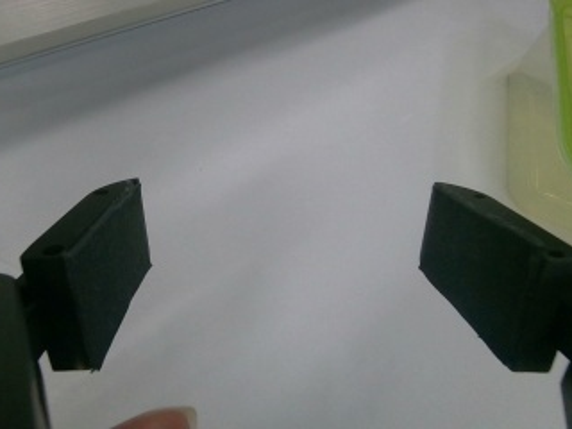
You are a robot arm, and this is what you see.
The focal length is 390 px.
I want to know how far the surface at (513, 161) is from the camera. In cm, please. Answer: It's roughly 26 centimeters from the lens.
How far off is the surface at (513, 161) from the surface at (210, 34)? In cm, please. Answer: It comes to 21 centimeters.
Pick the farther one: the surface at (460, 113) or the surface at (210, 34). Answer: The surface at (460, 113) is further away.
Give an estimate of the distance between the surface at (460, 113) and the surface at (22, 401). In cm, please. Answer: About 28 centimeters.
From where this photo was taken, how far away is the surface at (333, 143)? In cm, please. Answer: About 22 centimeters.
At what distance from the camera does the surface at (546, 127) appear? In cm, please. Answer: 28 centimeters or so.
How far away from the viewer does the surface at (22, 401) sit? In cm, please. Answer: Roughly 4 centimeters.
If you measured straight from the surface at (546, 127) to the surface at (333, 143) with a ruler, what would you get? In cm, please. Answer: Close to 17 centimeters.
